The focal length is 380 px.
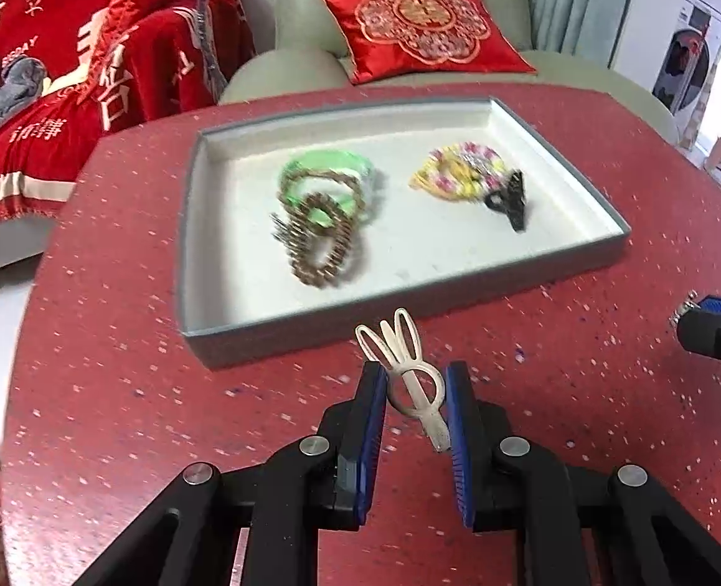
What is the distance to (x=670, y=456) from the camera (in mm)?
155

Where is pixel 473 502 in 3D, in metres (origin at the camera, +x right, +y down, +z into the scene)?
(0.021, 0.042, 0.066)

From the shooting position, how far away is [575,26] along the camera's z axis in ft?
2.702

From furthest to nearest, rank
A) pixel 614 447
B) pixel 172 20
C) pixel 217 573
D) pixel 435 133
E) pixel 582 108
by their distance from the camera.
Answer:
pixel 172 20
pixel 582 108
pixel 435 133
pixel 614 447
pixel 217 573

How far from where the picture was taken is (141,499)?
156 millimetres

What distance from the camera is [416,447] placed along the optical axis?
0.177 metres

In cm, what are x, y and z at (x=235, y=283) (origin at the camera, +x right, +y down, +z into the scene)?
(-8.1, -0.5, 23.7)

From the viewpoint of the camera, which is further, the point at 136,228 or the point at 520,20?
the point at 520,20

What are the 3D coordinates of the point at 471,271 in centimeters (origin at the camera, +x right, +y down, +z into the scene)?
(5.8, -1.1, 19.6)

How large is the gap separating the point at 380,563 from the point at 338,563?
0.019 metres

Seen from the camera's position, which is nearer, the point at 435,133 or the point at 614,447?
the point at 614,447

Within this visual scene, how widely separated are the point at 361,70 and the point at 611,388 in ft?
2.457

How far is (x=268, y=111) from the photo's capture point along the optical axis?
0.392 meters

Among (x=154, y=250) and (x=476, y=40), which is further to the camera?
(x=476, y=40)

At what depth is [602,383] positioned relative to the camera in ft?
0.624

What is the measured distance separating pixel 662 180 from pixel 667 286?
187mm

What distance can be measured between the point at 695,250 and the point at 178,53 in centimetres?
85.1

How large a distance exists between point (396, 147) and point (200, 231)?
0.188 metres

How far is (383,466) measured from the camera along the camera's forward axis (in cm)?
17.2

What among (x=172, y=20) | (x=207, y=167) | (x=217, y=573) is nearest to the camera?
(x=217, y=573)

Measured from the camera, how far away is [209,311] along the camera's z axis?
21.8 cm

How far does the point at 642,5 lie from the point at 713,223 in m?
0.998

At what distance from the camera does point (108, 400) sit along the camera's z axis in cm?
18.9
